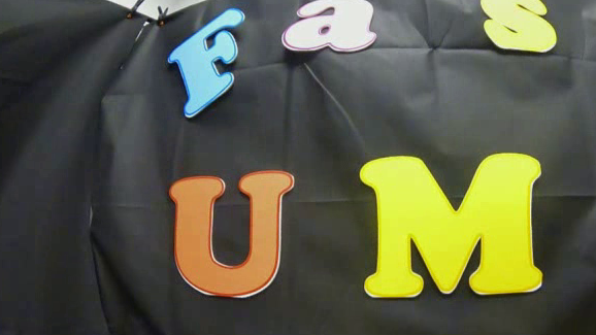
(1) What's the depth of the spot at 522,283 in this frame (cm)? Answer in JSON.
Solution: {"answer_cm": 44.2}
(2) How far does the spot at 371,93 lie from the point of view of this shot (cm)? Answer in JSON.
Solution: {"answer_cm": 61.5}
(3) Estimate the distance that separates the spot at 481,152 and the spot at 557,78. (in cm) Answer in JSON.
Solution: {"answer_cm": 26.8}
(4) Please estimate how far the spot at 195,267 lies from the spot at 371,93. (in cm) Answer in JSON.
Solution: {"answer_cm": 53.5}
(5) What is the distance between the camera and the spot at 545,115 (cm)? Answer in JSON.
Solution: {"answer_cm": 48.9}
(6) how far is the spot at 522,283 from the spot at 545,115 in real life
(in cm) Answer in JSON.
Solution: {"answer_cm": 36.8}
